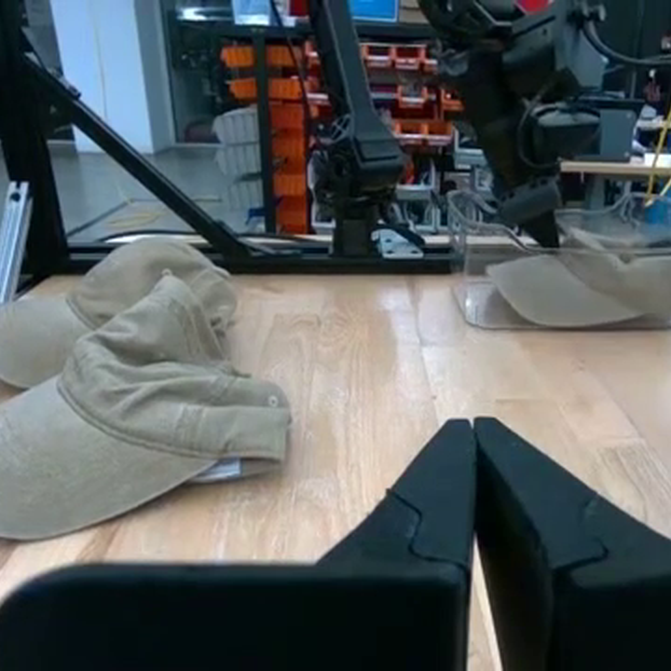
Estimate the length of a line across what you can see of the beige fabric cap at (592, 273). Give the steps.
Physical span ≈ 8.2 cm
Opposite edges: (592, 239), (592, 325)
Span in the image = 325 − 239 = 86 px
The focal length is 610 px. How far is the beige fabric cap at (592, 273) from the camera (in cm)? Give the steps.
Distance = focal length × physical span ÷ span in the image = 610 × 8.2 ÷ 86 = 58.2 cm
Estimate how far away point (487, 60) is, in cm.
53.1
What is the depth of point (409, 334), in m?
0.575
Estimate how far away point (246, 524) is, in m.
0.329
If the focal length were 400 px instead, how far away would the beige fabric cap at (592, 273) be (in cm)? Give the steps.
Distance = focal length × physical span ÷ span in the image = 400 × 8.2 ÷ 86 = 38.1 cm
